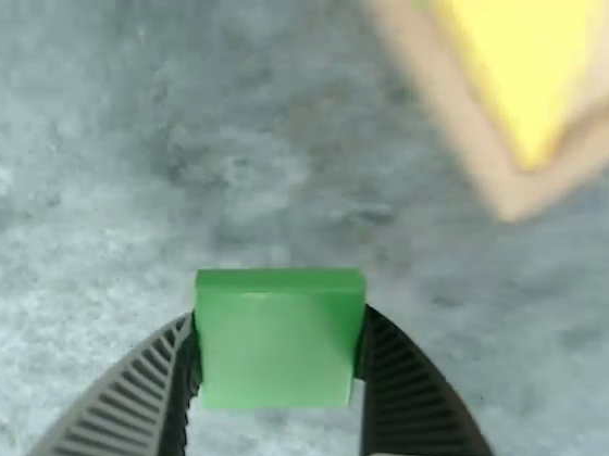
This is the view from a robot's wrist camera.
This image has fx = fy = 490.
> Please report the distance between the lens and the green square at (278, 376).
0.122 m
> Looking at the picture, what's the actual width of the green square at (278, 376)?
0.038 m
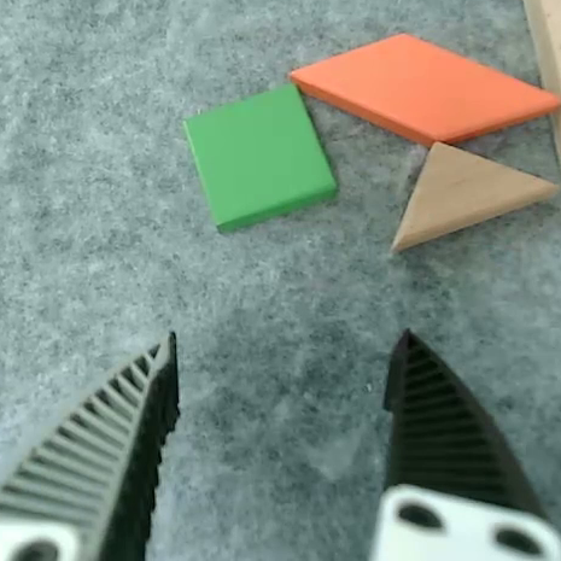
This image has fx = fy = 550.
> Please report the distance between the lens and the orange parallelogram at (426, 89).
0.146 m
